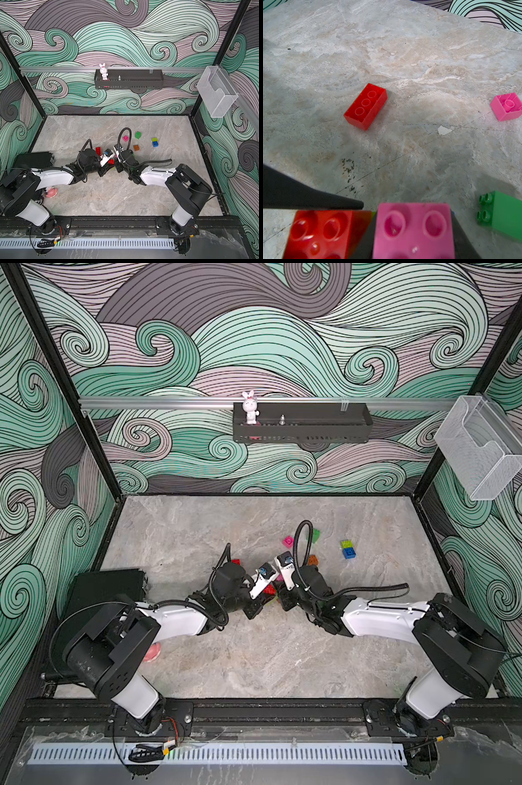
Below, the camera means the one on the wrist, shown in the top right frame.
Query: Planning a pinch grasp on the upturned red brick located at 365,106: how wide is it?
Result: 37 mm
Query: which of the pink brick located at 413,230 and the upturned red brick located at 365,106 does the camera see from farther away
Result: the upturned red brick
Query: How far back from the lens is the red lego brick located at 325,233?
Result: 70 mm
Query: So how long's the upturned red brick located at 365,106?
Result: 66 mm
